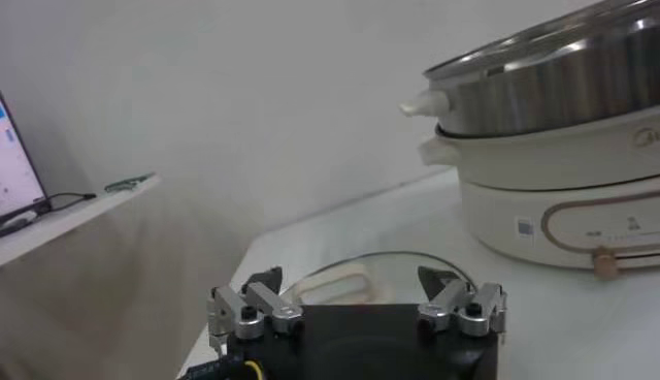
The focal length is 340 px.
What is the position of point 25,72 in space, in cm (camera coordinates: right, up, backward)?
(-63.8, 24.9, -69.5)

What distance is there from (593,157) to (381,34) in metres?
0.477

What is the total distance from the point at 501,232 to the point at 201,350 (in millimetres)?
395

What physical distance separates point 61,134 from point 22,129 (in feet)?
0.282

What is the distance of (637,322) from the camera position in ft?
0.846

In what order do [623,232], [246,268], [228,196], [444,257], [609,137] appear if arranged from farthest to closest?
[228,196], [246,268], [444,257], [623,232], [609,137]

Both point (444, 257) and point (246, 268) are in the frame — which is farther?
point (246, 268)

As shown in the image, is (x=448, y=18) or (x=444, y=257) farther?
(x=448, y=18)

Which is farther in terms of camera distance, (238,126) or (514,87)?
(238,126)

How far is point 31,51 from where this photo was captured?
2.237ft

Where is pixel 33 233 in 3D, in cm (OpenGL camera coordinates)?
(-36.8, -5.0, -41.1)

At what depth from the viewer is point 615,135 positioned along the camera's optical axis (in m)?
0.259

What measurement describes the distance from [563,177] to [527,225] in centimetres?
6.1

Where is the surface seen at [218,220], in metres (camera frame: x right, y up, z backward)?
(-0.265, -0.062, -0.779)

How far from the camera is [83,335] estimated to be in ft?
2.941

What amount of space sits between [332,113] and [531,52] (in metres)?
0.459

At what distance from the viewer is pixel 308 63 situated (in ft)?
2.186

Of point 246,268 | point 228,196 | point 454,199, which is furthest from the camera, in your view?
point 228,196

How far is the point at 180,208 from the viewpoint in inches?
30.49

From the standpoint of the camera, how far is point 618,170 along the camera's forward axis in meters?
0.269

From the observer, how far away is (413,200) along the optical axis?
63.3 cm

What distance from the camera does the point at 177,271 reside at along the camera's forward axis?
825 mm

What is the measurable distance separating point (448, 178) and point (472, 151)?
1.112ft
